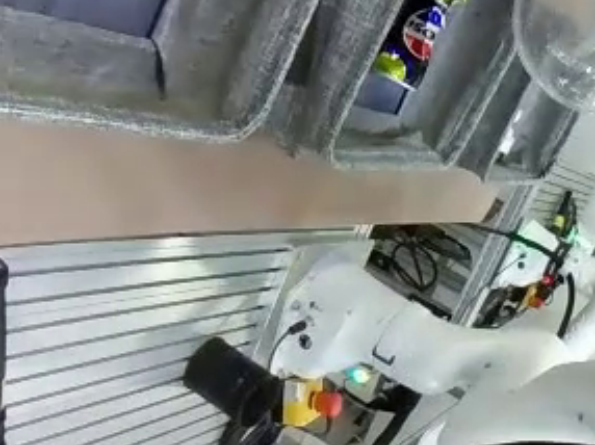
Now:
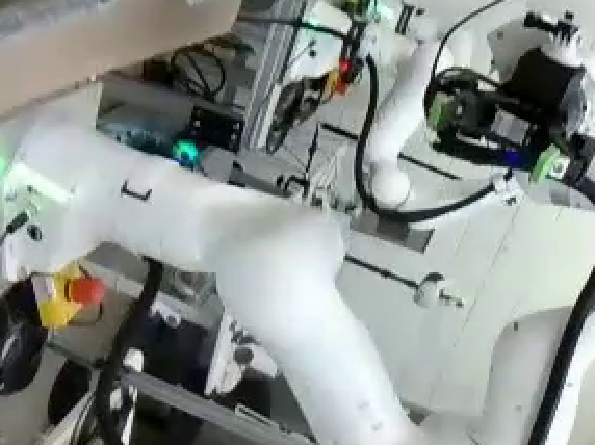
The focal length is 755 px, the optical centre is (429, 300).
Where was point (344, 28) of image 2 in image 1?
[552, 246]
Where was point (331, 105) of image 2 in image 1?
[525, 317]
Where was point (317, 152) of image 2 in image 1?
hidden
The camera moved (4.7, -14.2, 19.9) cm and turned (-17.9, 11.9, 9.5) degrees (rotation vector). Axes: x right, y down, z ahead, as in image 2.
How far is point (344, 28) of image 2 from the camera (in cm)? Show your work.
Same point in image 1: (552, 246)
Lens distortion: too large to triangulate
Depth by eye: about 190.9 cm
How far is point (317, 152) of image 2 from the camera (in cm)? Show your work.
Same point in image 1: hidden, so can't triangulate
Depth by eye: about 242.9 cm
